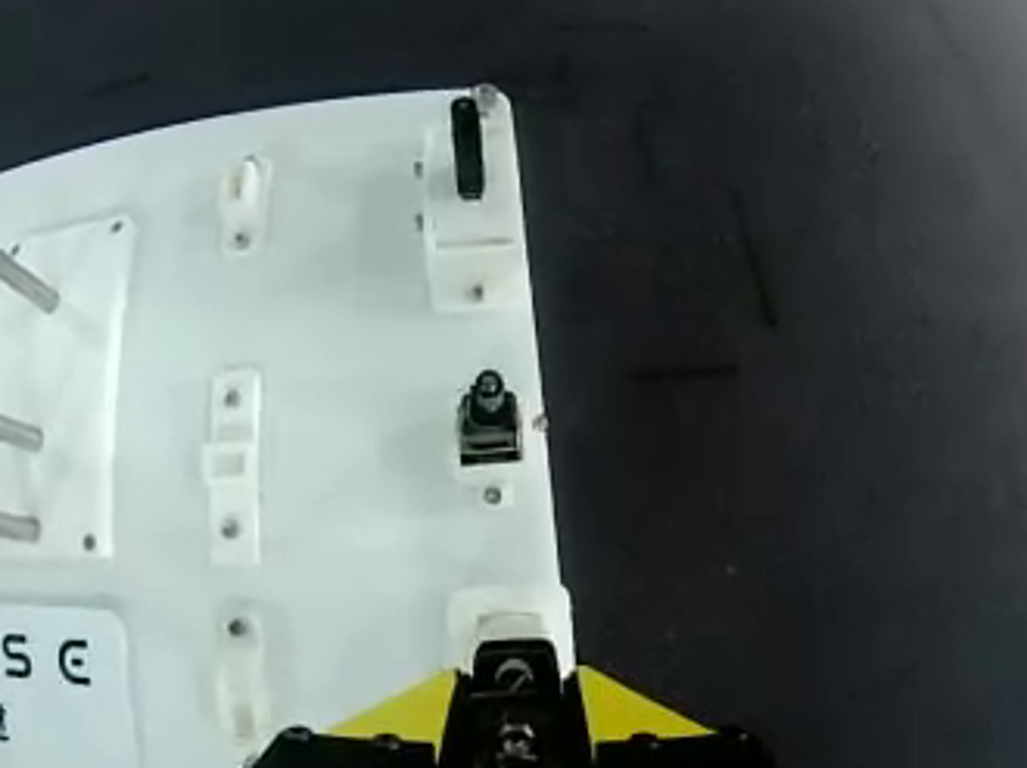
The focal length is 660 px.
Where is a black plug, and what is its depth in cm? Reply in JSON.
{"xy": [493, 415], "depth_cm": 17.1}
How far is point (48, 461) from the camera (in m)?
0.17
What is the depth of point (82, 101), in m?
0.21
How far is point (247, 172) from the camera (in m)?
0.19
